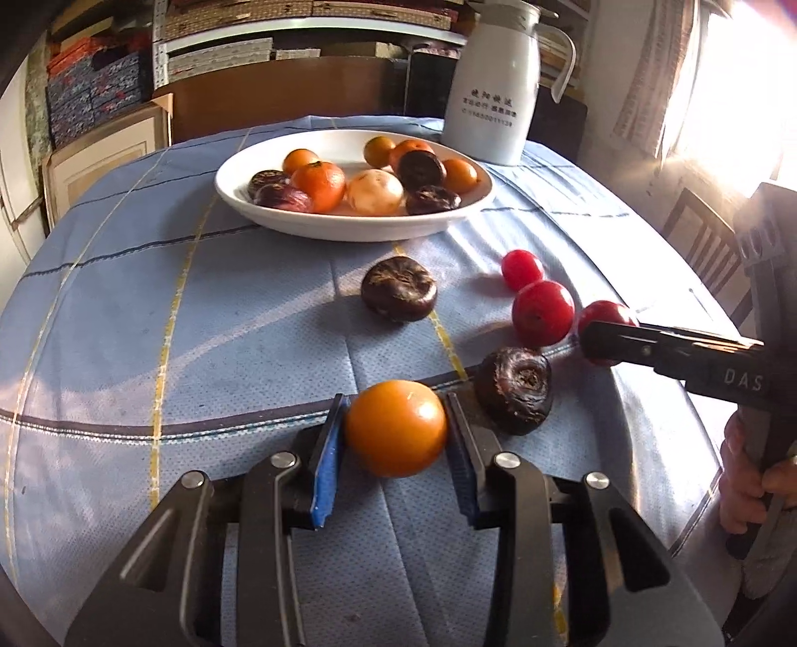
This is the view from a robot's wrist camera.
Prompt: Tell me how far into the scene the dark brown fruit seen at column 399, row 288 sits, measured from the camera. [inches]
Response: The dark brown fruit seen at column 399, row 288 has a depth from the camera of 6.2in.

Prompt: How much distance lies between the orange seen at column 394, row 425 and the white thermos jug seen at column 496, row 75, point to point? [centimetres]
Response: The vector from the orange seen at column 394, row 425 to the white thermos jug seen at column 496, row 75 has a length of 47.9cm.

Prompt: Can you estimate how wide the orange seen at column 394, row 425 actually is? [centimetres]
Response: For the orange seen at column 394, row 425, the width is 3.5cm.

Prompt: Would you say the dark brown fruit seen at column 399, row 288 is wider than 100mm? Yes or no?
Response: No.

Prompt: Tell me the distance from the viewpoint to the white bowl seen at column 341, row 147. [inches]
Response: Relative to the camera, the white bowl seen at column 341, row 147 sits at a depth of 12.9in.

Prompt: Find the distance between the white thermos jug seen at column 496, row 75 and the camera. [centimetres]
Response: The white thermos jug seen at column 496, row 75 appears at a camera distance of 31.3cm.

